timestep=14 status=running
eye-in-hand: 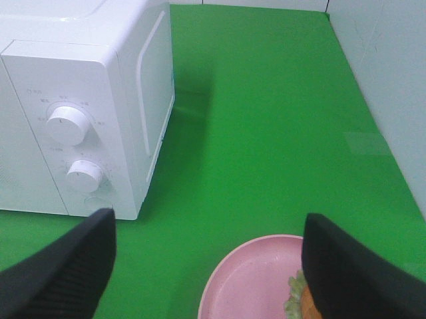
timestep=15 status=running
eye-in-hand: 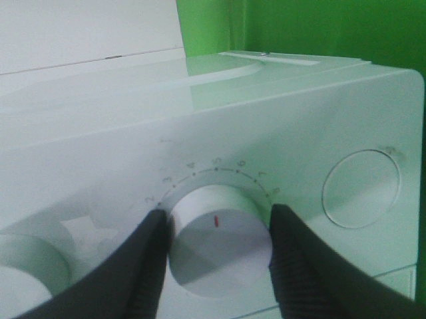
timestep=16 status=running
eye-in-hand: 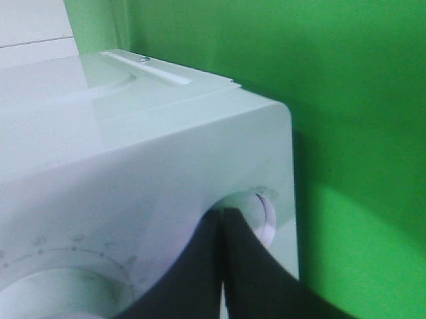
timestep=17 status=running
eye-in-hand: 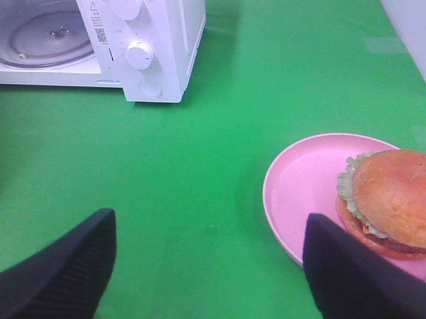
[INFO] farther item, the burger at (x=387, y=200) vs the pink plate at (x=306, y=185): pink plate
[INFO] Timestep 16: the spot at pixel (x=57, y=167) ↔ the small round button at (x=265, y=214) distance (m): 0.074
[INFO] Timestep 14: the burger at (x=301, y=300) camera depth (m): 0.320
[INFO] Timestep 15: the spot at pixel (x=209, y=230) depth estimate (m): 0.104
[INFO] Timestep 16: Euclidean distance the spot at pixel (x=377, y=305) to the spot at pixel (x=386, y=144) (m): 0.061
